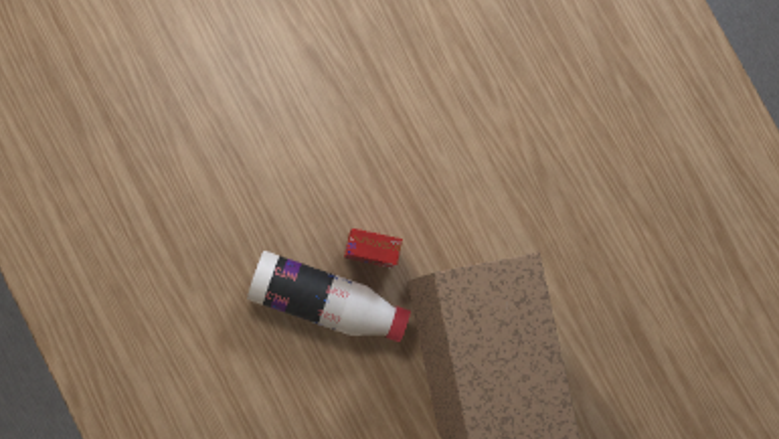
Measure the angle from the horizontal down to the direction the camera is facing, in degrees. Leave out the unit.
84

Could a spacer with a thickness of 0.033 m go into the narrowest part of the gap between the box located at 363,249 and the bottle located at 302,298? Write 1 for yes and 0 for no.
0

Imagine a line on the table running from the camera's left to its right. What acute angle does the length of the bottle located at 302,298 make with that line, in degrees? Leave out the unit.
19

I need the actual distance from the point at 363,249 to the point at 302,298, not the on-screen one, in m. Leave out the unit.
0.070

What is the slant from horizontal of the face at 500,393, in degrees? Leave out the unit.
0

